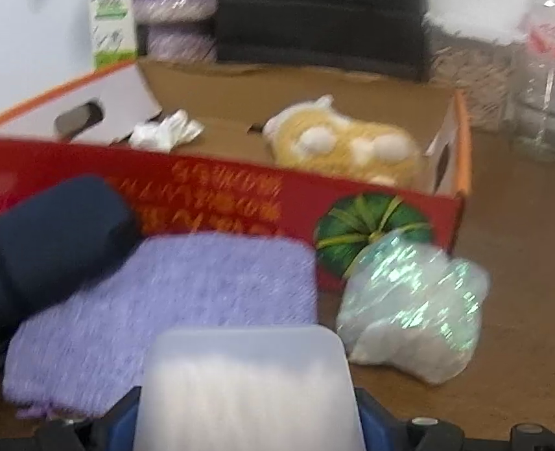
The camera is separated from the surface at column 526, row 323 by 9.6 inches.
A string stretched from the frosted plastic box near column 249, row 425 to the surface at column 240, row 77 would measure 15.8 inches.
In terms of distance to the camera, between the frosted plastic box near column 249, row 425 and the surface at column 37, row 67 the larger belongs to the surface at column 37, row 67.
The surface at column 417, row 367 sits 7.5 inches from the camera.
The surface at column 537, row 333 is at a depth of 9.3 inches.
The range from the camera to the surface at column 240, row 77 is 17.9 inches.
Of the surface at column 423, row 78 and the surface at column 49, row 126, the one nearer the lens is the surface at column 49, row 126.
